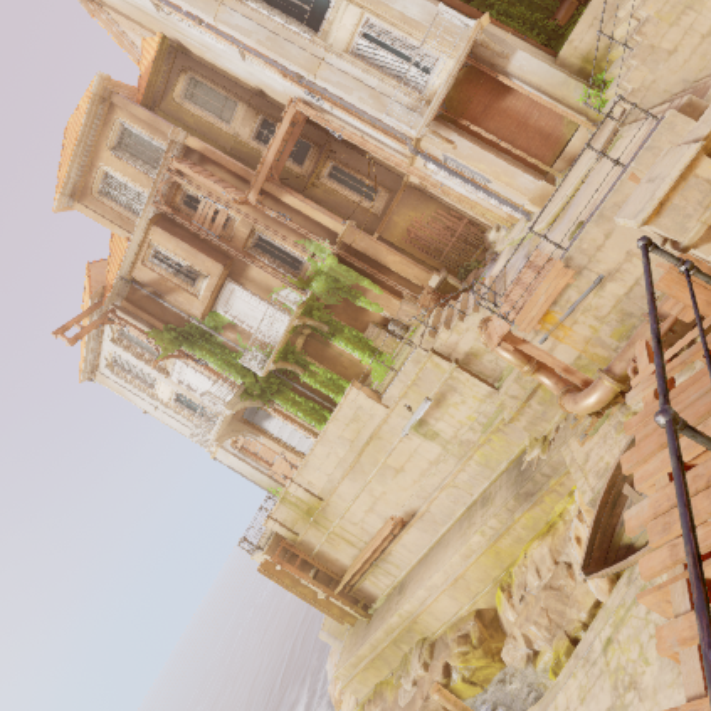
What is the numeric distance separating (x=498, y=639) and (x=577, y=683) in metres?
5.09

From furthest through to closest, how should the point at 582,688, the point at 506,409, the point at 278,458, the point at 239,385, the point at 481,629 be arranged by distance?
the point at 278,458, the point at 239,385, the point at 481,629, the point at 506,409, the point at 582,688

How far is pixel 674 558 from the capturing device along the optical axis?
11.4 feet

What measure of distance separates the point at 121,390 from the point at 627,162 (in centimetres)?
2540

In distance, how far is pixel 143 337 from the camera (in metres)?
24.7

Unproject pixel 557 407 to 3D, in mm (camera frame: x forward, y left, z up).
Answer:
(16307, -5798, -1519)

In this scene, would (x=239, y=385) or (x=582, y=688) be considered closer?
(x=582, y=688)

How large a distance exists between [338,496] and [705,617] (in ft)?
63.7

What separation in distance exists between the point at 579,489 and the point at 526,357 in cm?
349

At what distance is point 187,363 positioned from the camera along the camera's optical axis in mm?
25656

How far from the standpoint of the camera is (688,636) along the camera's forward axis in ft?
10.1

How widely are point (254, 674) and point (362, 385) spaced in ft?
193

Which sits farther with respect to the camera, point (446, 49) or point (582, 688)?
point (446, 49)

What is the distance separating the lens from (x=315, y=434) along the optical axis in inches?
986

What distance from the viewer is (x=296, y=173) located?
23891 mm

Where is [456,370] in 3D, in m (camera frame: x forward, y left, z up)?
(17.29, -3.09, -0.47)

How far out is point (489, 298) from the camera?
16763 millimetres

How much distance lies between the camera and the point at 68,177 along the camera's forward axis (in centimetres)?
2315

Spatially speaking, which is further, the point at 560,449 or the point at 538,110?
the point at 538,110

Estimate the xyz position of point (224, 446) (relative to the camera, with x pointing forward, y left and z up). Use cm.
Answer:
(2825, 711, -485)

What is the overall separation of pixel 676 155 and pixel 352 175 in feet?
69.5

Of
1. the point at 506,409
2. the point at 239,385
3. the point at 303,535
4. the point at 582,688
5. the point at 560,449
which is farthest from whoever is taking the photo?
the point at 239,385

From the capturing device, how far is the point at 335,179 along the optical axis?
2413 cm
